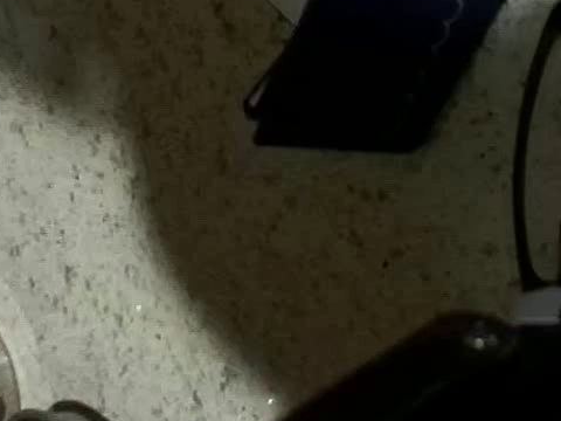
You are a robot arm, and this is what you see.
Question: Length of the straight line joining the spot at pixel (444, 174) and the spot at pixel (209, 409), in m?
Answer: Around 0.193 meters

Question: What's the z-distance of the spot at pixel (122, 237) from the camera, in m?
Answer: Around 0.438 meters

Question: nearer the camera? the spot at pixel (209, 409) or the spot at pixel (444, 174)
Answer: The spot at pixel (444, 174)

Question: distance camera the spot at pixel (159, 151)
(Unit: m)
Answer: Around 0.395 meters

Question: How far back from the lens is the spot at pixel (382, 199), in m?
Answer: Around 0.297 meters

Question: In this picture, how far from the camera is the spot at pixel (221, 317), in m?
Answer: Around 0.389 meters

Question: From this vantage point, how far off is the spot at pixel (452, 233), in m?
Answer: Around 0.276 meters

